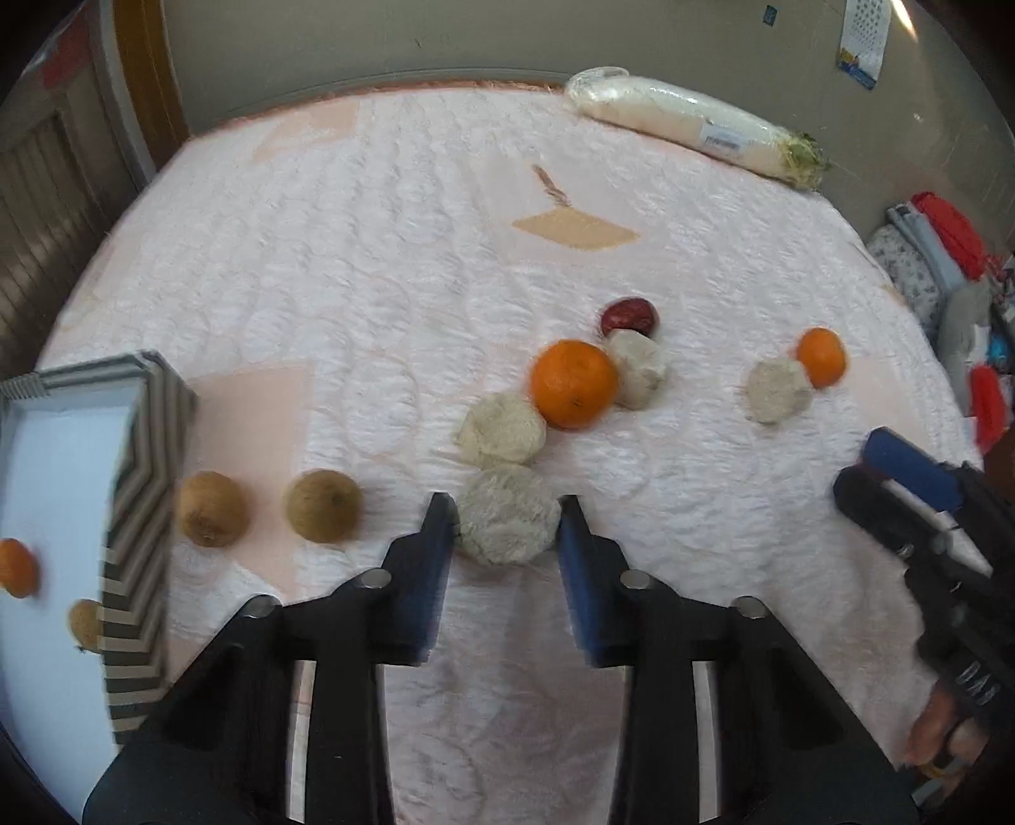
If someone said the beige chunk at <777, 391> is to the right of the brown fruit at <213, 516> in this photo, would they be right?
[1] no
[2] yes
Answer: 2
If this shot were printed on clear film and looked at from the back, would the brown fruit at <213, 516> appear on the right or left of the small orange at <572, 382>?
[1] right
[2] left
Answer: 1
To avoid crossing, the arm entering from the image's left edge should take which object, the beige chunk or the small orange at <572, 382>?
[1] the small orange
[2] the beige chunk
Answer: 1
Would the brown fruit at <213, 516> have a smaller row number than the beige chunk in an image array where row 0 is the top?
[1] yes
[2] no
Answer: 2
